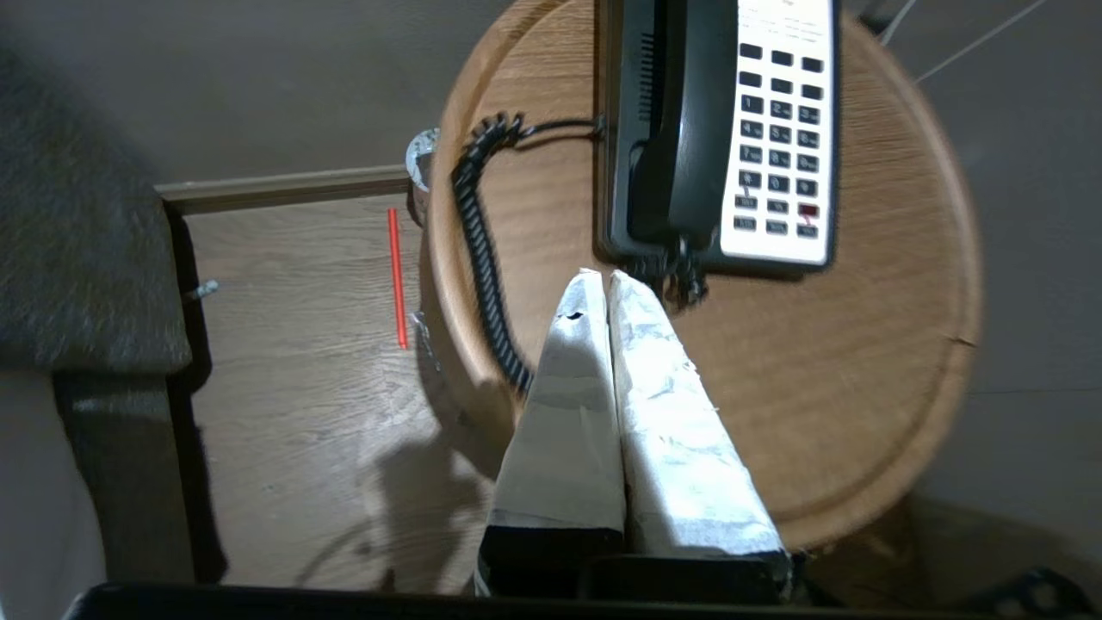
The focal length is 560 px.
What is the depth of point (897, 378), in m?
0.40
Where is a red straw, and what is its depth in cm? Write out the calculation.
Position in the image: (392, 212)
Edges: (391, 208), (402, 349)
Size in pixels = √((402 − 391)² + (349 − 208)²) = 141 px
True size ≈ 23.6 cm
Depth = focal length × true size ÷ size in pixels = 560 × 23.6 ÷ 141 = 93.7 cm
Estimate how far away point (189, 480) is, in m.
0.78
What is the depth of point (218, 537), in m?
0.78
